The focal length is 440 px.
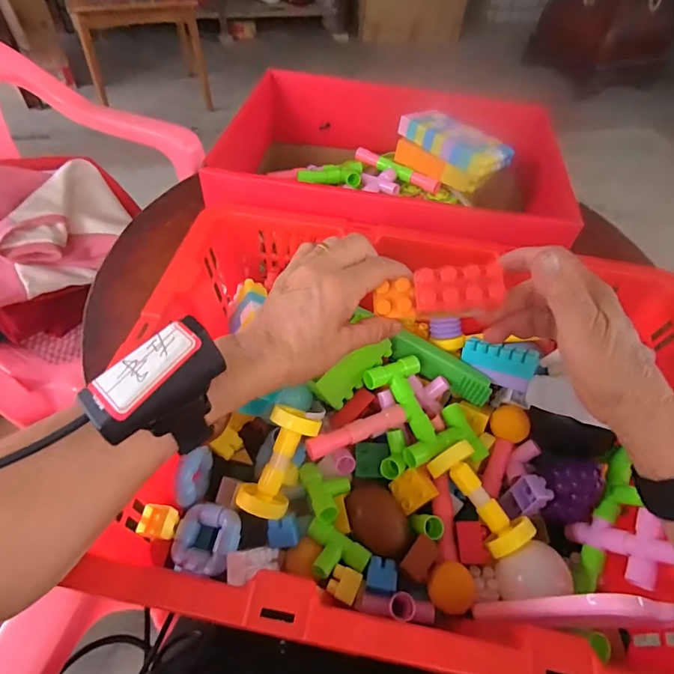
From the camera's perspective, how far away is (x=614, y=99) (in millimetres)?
2055

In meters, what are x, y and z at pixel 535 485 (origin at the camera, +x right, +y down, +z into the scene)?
(0.172, 0.129, 0.385)

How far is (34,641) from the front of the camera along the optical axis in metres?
0.327

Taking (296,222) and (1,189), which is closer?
(296,222)

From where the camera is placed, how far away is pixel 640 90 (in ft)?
6.752

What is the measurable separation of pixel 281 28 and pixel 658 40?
66.78 inches

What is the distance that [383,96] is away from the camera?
623 millimetres

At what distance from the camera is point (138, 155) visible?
1785 millimetres

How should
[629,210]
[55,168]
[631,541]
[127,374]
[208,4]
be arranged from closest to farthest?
[127,374] < [631,541] < [55,168] < [629,210] < [208,4]

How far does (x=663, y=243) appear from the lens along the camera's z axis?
1495 millimetres

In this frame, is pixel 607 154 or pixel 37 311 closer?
pixel 37 311

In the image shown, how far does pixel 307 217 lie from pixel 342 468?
0.840 ft

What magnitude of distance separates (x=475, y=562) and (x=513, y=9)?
8.767 ft

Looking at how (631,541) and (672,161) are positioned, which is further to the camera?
(672,161)

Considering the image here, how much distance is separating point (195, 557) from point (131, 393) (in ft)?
0.671

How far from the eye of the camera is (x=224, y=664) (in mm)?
329

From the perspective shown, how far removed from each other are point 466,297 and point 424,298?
0.028 meters

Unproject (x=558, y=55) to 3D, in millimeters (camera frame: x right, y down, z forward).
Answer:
(946, -1205, 1893)

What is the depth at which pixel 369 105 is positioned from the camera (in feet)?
2.075

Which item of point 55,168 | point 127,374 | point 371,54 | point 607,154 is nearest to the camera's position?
point 127,374

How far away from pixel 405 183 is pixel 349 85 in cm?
16.3

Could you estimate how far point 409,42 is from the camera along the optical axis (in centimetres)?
215.9

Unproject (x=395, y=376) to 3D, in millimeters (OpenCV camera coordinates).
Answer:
(56, 38, 428)
